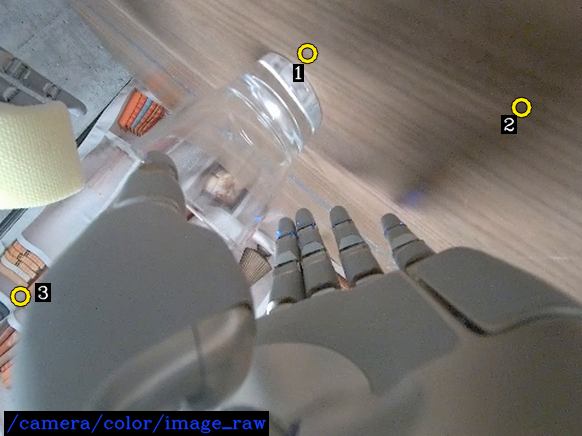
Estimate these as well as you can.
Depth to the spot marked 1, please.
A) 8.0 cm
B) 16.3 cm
B
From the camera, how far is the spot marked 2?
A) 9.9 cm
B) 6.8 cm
A
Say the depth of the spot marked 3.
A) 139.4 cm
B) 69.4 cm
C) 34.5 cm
B
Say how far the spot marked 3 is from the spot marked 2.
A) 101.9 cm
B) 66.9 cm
A
